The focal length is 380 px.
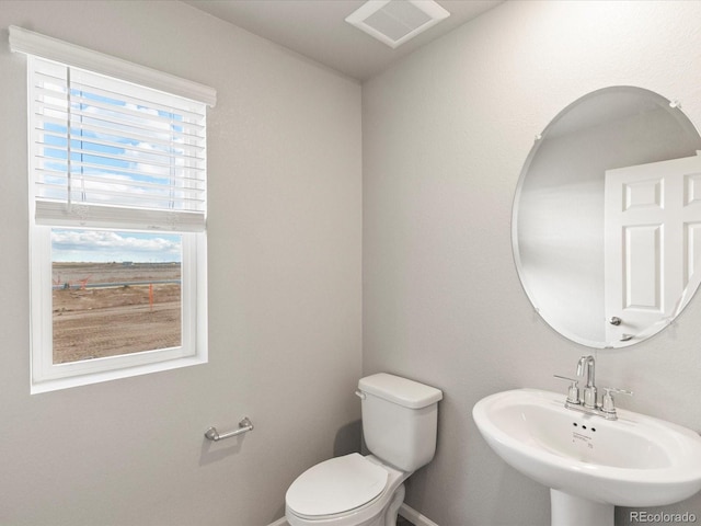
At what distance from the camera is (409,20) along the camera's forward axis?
66.0 inches

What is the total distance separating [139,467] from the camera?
151 centimetres

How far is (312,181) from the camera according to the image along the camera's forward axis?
2.06 meters

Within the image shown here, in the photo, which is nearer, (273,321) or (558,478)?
(558,478)

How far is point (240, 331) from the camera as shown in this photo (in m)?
1.80

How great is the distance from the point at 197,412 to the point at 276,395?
1.29 feet

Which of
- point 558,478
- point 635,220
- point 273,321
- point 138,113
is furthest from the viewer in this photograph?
point 273,321

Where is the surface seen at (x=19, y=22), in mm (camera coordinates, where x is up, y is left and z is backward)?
(813, 1120, -1279)

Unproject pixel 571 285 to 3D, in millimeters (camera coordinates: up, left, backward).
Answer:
(-86, -841, -1442)

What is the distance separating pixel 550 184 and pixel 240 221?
4.43 feet

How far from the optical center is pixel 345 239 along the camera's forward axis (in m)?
2.21

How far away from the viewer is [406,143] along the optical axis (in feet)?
6.57

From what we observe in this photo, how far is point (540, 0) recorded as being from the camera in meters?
1.49

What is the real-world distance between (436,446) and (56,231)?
1.91 meters

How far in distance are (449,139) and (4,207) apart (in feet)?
5.77

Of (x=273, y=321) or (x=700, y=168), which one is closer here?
(x=700, y=168)

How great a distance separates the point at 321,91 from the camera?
2096mm

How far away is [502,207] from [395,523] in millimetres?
1636

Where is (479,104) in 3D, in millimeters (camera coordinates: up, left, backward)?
(708, -576, -1692)

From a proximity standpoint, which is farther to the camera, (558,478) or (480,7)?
(480,7)

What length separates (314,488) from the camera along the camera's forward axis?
1616 millimetres

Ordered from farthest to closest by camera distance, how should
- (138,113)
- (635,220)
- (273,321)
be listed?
1. (273,321)
2. (138,113)
3. (635,220)

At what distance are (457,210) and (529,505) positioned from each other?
1271 mm
